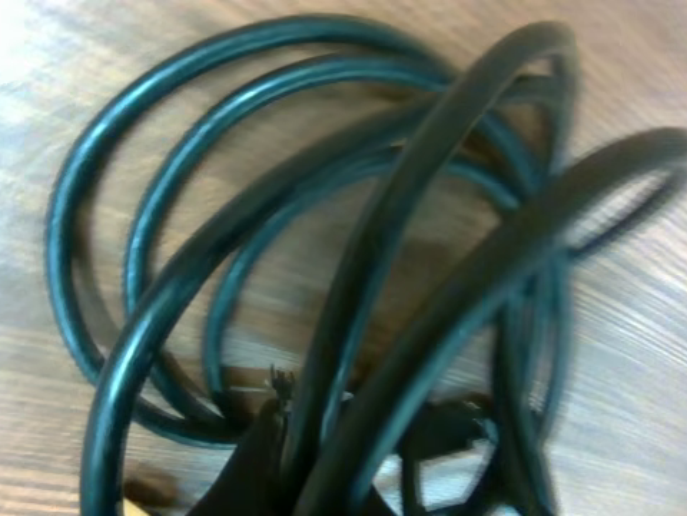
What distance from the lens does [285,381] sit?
0.132 metres

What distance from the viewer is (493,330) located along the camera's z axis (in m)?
0.154

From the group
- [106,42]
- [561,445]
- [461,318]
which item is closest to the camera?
[461,318]

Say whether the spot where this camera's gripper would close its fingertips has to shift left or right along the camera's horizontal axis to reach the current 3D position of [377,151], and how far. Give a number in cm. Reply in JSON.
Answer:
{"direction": "right", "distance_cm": 1.7}

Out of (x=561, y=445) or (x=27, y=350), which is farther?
(x=561, y=445)

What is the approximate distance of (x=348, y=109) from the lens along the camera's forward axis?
0.362 feet

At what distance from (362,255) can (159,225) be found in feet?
0.183

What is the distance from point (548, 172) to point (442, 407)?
0.268 feet

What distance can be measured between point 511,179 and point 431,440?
8.7cm

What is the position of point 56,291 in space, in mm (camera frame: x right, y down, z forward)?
(-63, 7, 97)

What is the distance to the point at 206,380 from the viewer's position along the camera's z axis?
4.81 inches

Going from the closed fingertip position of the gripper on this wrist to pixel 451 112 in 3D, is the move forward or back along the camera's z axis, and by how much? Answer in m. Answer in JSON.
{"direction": "back", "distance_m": 0.018}

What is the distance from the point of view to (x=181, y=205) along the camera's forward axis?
0.104 metres

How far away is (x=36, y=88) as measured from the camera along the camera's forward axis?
0.084m

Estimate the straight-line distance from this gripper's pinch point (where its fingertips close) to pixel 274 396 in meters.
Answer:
0.040

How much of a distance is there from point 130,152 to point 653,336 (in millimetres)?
211

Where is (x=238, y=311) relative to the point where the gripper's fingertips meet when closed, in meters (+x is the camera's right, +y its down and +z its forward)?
(-0.018, -0.020, 0.025)

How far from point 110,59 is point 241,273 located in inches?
2.14

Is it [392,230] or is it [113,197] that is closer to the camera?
[392,230]

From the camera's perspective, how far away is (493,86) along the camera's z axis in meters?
0.086

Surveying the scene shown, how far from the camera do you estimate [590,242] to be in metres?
0.159

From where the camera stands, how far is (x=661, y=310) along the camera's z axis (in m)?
0.197

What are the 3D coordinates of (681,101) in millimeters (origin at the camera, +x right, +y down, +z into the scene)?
(104, -49, 153)

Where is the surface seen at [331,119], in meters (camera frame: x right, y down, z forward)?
(-0.003, -0.032, 0.110)

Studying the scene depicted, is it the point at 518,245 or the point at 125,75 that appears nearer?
the point at 518,245

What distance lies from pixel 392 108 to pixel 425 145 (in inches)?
1.34

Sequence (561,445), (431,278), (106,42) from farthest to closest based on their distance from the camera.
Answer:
(561,445) → (431,278) → (106,42)
